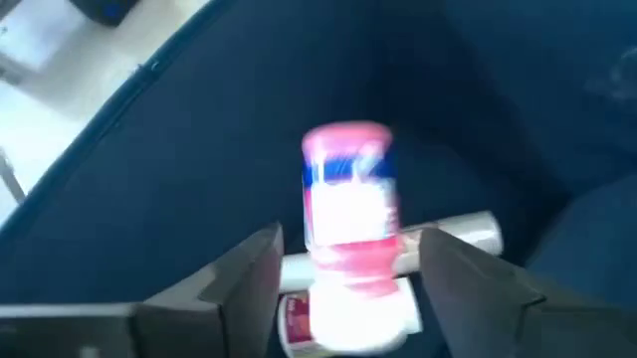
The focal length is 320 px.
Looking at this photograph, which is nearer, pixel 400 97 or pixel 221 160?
pixel 221 160

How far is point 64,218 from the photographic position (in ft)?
0.63

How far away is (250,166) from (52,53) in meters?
2.89

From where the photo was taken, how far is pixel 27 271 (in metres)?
0.19

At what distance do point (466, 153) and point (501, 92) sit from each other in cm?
10.6

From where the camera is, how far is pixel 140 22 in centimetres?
214.4

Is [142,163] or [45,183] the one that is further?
[142,163]

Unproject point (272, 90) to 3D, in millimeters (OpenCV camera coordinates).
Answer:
(-39, -74, 260)

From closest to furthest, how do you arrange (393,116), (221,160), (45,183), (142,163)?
(45,183), (142,163), (221,160), (393,116)

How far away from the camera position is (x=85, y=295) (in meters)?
0.22

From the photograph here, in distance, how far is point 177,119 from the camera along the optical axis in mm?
217

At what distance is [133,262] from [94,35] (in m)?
2.71

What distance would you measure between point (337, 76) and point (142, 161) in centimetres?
18.4

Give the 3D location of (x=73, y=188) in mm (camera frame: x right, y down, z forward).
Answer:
(-147, 3, 190)

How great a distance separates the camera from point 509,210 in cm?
35.6

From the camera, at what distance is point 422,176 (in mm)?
404

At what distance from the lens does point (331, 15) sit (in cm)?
25.9
